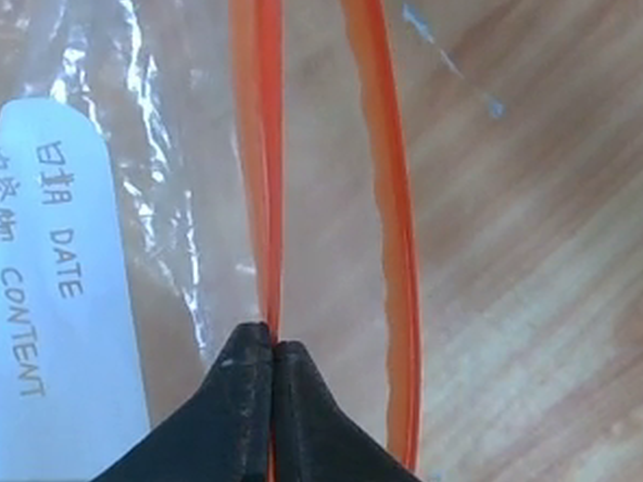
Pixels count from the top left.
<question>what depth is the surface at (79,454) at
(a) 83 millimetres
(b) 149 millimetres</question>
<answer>(b) 149 millimetres</answer>
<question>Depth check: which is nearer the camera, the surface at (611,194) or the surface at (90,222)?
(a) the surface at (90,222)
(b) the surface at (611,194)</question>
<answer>(a) the surface at (90,222)</answer>
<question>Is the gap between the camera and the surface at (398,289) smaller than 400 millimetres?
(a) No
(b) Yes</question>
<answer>(b) Yes</answer>
